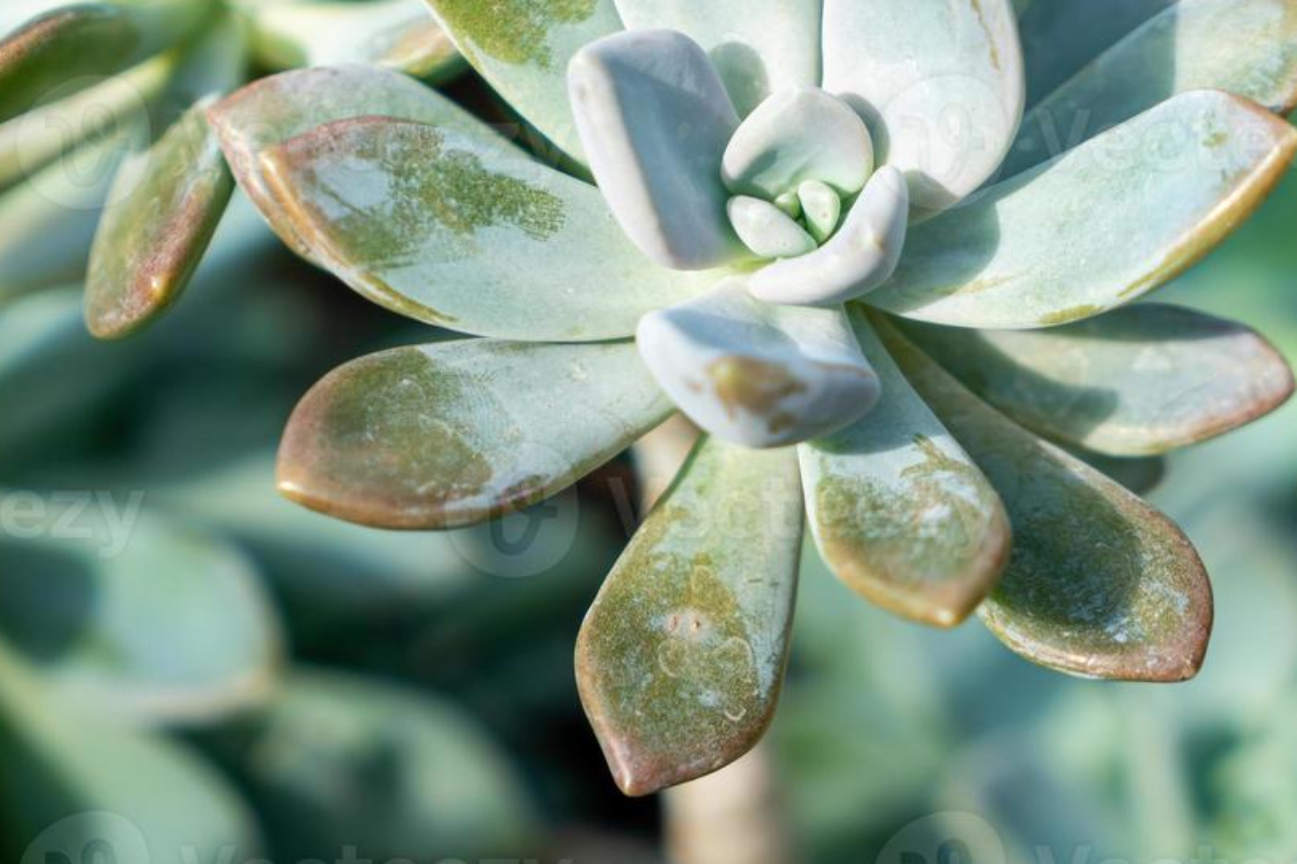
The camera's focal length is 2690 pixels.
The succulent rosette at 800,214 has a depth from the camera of 234 mm.
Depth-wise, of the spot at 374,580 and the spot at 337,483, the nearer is the spot at 337,483.
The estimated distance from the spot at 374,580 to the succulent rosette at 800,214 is 119 mm.
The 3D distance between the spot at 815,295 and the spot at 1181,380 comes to 34 mm.
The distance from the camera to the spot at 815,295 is 223 mm.
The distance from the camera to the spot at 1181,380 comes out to 231 mm.
